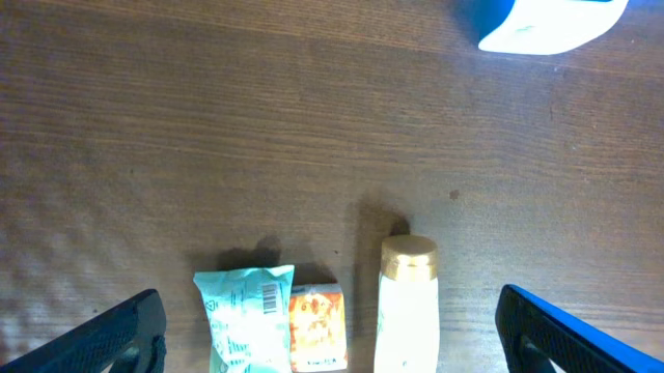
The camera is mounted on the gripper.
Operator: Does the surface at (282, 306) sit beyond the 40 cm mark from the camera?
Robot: nope
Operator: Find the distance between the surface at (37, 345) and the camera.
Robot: 29 cm
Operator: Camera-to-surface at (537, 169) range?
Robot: 33 cm
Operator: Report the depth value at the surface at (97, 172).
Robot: 27 cm
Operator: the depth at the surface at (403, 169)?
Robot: 31 cm
